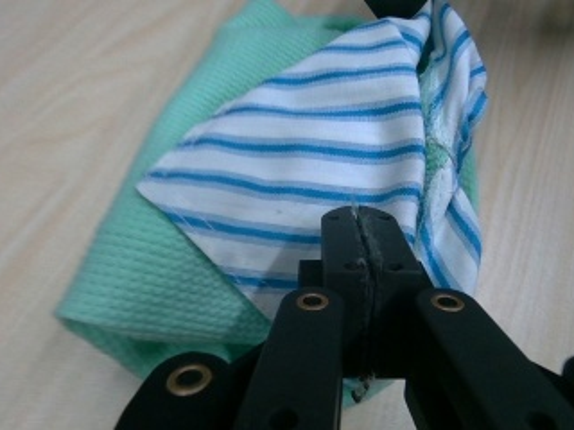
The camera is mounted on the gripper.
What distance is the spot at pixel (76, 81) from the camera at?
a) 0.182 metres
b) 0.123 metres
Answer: a)
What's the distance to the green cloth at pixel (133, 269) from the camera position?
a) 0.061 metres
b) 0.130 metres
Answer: b)
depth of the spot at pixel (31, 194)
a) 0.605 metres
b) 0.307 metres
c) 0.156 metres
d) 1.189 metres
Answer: c)
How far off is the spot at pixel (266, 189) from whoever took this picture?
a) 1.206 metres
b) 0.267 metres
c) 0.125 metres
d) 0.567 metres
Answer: c)
